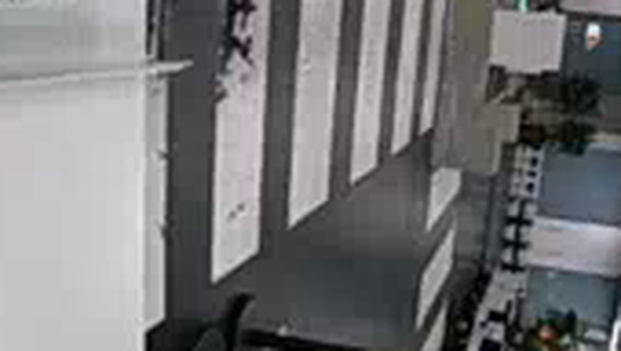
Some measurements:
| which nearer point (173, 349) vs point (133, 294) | point (133, 294) |
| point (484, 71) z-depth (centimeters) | 742 |
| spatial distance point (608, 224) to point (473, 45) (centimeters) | 895 |
